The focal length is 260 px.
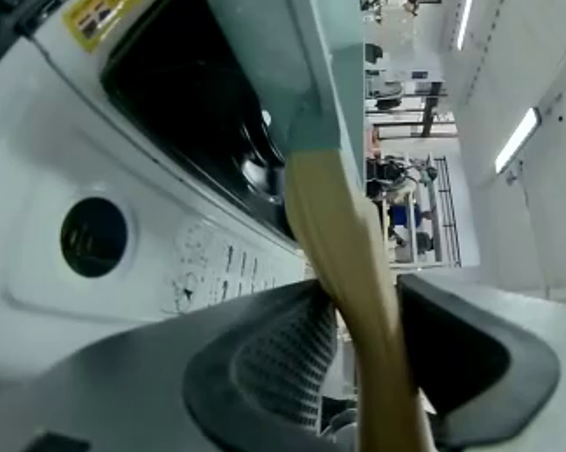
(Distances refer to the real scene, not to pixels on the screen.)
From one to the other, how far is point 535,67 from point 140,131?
3644 mm

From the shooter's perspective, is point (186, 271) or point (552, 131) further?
point (552, 131)

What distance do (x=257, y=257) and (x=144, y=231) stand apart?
9.0 centimetres

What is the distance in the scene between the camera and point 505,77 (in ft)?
7.804

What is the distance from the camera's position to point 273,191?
20.1 cm

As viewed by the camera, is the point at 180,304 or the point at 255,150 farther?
the point at 255,150

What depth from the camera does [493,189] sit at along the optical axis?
10.926 ft

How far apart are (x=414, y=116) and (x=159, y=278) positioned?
16.657 feet

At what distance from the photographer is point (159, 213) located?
106mm

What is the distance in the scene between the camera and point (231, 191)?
6.04 inches

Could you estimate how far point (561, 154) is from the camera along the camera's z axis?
1.622 m

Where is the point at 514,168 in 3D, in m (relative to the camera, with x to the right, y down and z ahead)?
(3.001, -0.609, 2.542)

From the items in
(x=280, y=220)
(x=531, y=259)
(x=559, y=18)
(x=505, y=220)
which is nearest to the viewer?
(x=280, y=220)

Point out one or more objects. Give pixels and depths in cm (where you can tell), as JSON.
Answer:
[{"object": "handle", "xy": [365, 304], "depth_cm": 9.1}, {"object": "pan", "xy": [290, 7]}]

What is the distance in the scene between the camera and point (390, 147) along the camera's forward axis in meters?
4.290

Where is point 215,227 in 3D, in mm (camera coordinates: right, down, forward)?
(-34, 1, 140)

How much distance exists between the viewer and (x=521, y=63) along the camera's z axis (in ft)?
6.347

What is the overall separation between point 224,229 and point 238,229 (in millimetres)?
15
